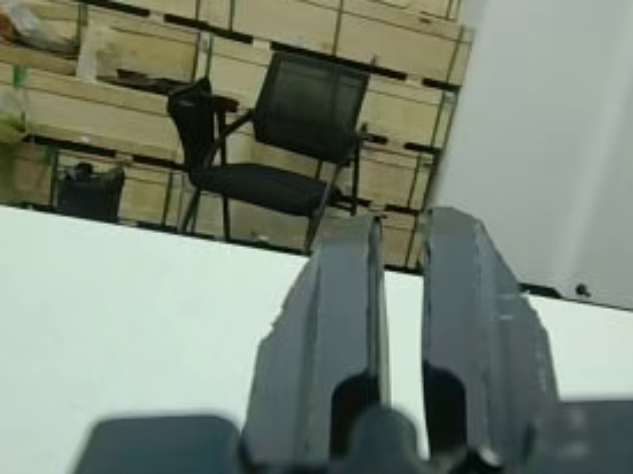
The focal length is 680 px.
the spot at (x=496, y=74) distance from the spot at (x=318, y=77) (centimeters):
63
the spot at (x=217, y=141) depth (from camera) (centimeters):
232
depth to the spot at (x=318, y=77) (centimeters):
234
